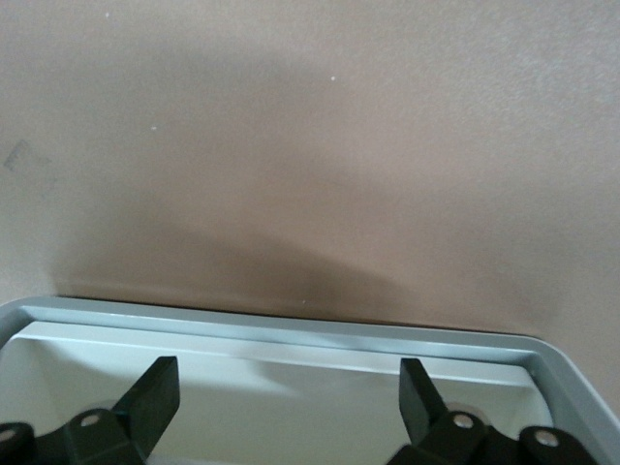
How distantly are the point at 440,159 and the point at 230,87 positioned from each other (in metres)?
0.09

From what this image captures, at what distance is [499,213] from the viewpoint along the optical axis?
0.16 meters

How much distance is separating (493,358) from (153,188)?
0.586ft

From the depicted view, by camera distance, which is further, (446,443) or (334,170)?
(334,170)

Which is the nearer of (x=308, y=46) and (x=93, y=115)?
(x=308, y=46)

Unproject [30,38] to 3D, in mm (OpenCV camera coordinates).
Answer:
(-118, -83, 156)

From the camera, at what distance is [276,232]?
177mm

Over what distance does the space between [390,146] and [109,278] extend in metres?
0.16

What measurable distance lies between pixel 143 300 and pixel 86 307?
0.092 feet

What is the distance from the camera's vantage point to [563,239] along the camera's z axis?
16.0 cm

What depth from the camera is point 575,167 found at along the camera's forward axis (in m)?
0.15

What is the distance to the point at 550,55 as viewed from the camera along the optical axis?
0.13 metres

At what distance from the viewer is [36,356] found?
0.19 metres

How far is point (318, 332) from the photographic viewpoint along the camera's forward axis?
0.595ft

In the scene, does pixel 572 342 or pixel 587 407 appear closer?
pixel 587 407

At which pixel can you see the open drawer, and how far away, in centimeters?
(291, 334), 18.2 centimeters

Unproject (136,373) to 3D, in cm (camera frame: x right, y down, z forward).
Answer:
(-9.0, 7.0, 19.0)

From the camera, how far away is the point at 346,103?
0.492ft
